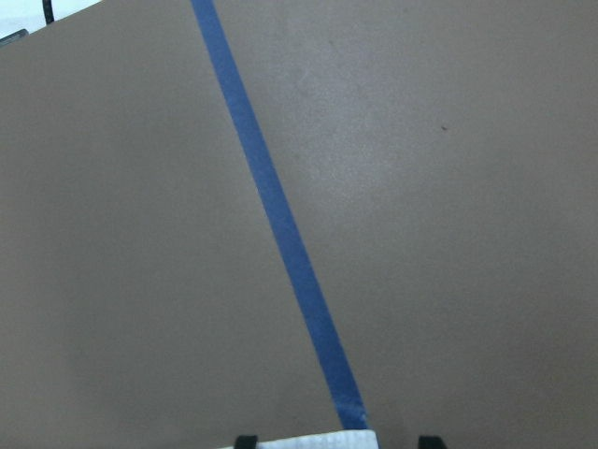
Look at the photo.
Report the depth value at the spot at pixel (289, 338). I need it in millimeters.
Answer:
168 mm from the camera.
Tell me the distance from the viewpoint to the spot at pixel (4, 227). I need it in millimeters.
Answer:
That's 201 mm.
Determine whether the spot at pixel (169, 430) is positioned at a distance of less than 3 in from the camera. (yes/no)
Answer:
no
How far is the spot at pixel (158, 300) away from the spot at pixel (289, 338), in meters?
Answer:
Roughly 0.058 m.
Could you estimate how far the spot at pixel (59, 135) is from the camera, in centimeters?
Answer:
Around 20.9 cm.
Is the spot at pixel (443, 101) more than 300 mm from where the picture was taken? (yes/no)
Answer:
no
